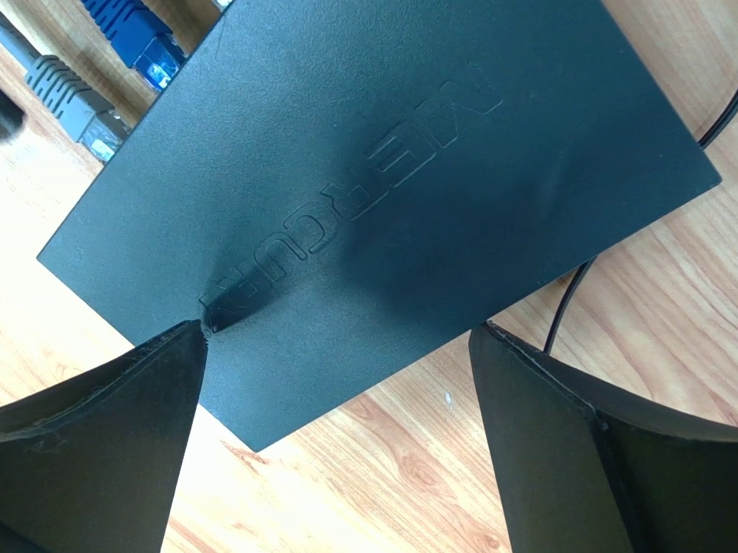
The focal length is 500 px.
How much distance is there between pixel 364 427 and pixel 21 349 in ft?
0.506

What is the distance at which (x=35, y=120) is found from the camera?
154 mm

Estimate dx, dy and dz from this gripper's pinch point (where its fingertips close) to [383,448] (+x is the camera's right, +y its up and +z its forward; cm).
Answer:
(1.6, -5.3, 5.0)

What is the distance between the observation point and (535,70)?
10.4 cm

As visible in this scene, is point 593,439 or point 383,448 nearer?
point 593,439

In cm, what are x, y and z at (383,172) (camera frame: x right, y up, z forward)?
(0.3, 2.5, 12.0)

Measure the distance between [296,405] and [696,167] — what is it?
0.125 meters

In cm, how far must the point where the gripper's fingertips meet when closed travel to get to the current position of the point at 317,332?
0.6

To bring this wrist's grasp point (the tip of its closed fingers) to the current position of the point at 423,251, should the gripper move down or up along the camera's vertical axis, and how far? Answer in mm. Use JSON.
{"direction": "up", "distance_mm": 23}

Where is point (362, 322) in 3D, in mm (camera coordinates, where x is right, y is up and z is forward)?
(-2, -13, 141)

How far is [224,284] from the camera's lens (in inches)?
5.62

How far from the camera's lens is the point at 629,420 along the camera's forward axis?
7.7cm

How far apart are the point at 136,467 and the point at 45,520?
3.1cm

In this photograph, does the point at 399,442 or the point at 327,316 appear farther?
the point at 399,442

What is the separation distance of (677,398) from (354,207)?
0.125 metres

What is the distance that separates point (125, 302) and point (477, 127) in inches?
4.59

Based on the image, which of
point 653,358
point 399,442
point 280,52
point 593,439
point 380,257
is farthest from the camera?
point 399,442

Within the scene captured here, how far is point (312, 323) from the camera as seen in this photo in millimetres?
145

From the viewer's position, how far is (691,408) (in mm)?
167

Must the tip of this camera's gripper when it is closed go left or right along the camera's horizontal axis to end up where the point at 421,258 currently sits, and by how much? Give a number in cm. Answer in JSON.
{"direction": "right", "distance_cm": 2.4}

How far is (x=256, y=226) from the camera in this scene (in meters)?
0.132

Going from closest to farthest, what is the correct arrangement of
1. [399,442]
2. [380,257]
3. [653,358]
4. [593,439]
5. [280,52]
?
[593,439] < [280,52] < [380,257] < [653,358] < [399,442]

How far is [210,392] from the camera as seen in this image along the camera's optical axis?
6.47 inches

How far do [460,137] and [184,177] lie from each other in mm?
71

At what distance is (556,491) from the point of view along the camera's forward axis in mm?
92

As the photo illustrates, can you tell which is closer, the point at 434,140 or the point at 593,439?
the point at 593,439

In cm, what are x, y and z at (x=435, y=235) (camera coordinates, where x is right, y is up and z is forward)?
(1.6, 1.0, 12.5)
